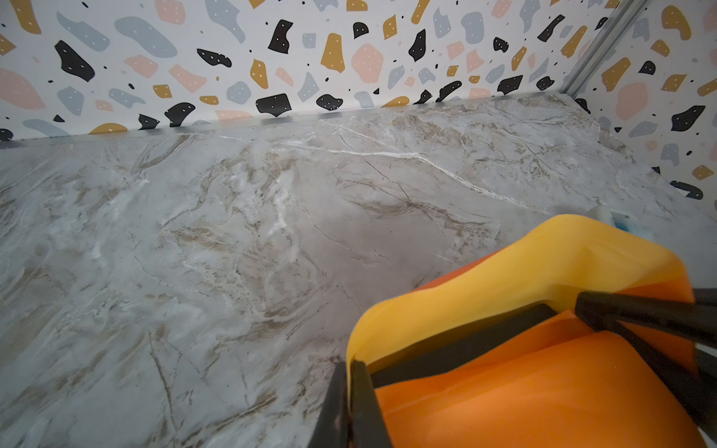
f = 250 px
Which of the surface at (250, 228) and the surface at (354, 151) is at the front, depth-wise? Between the surface at (250, 228) and the surface at (354, 151), the one more in the foreground is the surface at (250, 228).
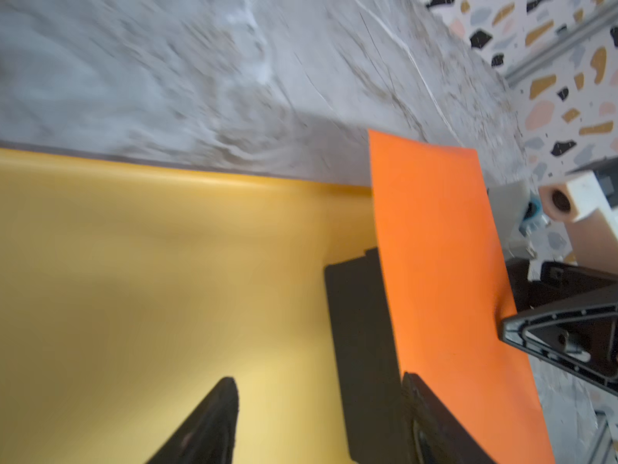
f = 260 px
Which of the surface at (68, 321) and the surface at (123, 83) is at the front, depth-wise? Between the surface at (68, 321) and the surface at (123, 83), the one more in the foreground is the surface at (68, 321).
